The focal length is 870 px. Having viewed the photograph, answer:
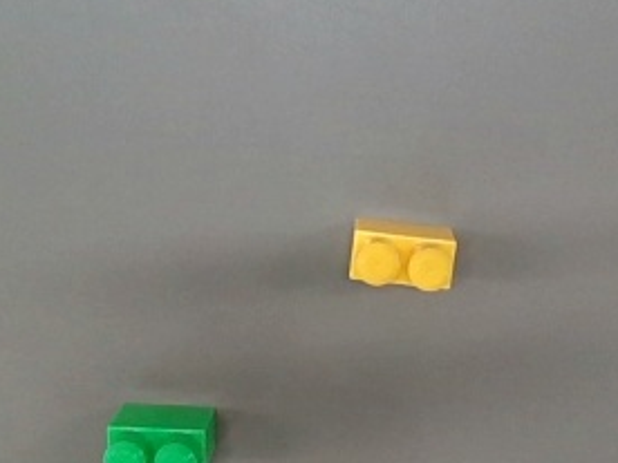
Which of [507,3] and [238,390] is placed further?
[238,390]

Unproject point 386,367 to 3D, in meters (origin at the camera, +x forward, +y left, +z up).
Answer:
(0.576, -0.052, -0.091)

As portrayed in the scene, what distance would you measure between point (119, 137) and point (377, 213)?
168mm

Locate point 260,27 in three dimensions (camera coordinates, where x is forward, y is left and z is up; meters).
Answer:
(0.533, 0.029, 0.124)

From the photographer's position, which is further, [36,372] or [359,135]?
[36,372]

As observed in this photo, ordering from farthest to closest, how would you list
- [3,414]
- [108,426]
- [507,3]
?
[3,414], [108,426], [507,3]

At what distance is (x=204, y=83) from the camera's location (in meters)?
0.54

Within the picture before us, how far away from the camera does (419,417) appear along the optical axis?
1.911 feet

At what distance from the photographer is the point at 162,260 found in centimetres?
56.8

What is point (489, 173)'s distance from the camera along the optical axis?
54.5 centimetres

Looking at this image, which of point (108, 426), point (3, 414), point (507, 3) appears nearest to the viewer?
point (507, 3)

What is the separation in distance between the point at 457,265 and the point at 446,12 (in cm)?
15.9

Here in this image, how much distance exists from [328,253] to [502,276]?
4.51 inches

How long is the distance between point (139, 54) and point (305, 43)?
10.2 cm

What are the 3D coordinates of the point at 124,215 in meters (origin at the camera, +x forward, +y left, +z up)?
(0.563, 0.117, 0.010)

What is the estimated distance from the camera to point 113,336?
580 millimetres

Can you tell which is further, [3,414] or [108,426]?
[3,414]

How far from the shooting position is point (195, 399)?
23.11 inches

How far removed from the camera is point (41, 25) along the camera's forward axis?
540mm

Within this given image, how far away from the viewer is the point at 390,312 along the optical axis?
568 mm

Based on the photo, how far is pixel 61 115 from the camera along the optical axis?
0.55 meters

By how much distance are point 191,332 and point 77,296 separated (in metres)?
0.08

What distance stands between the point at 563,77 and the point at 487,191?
3.34 inches
